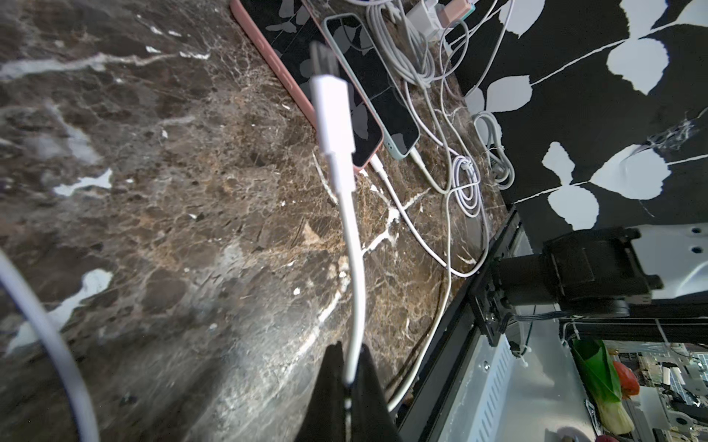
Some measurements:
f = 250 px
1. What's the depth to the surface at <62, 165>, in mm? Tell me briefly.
From the viewpoint of this photo, the surface at <62, 165> is 97 mm away.
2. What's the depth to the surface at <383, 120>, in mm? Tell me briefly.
From the viewpoint of this photo, the surface at <383, 120> is 261 mm away.
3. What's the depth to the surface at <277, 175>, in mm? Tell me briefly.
From the viewpoint of this photo, the surface at <277, 175> is 165 mm away.
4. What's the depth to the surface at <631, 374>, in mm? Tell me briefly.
From the viewpoint of this photo, the surface at <631, 374> is 645 mm away.
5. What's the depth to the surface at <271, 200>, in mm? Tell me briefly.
From the viewpoint of this photo, the surface at <271, 200> is 157 mm away.
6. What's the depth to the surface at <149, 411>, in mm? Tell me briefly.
From the viewpoint of this photo, the surface at <149, 411> is 97 mm away.
